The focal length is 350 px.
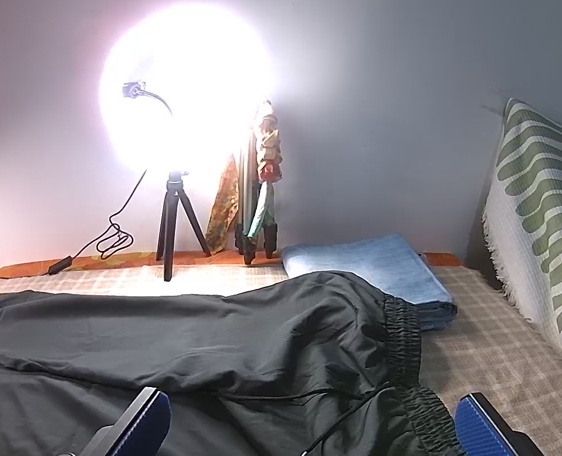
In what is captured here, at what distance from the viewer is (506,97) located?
0.672 m

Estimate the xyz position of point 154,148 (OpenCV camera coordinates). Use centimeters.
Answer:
(-23.7, -15.5, 60.7)

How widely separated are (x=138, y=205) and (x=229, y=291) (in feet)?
0.991

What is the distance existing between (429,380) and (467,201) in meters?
0.545

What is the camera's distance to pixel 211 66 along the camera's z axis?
0.575m

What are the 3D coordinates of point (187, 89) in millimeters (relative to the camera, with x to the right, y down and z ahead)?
(-174, -260, 586)

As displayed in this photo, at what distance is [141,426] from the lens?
8.7cm

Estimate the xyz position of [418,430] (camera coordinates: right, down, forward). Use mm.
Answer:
(142, 206, 289)

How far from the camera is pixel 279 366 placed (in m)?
0.363

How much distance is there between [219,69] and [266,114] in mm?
128

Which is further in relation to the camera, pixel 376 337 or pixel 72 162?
pixel 72 162

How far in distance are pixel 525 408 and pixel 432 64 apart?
68.2cm

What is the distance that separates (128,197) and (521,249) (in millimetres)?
846

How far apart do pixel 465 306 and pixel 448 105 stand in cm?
44.7

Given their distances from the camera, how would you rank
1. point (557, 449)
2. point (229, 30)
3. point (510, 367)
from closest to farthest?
1. point (557, 449)
2. point (510, 367)
3. point (229, 30)

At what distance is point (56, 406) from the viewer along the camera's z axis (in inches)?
12.64

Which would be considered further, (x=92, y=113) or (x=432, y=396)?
(x=92, y=113)

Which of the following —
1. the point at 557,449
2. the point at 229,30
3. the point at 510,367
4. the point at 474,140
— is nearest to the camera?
the point at 557,449

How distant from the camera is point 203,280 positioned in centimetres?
62.8

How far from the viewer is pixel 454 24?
0.605m

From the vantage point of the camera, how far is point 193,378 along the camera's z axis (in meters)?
0.356

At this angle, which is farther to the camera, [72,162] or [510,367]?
[72,162]

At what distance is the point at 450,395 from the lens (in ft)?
1.176
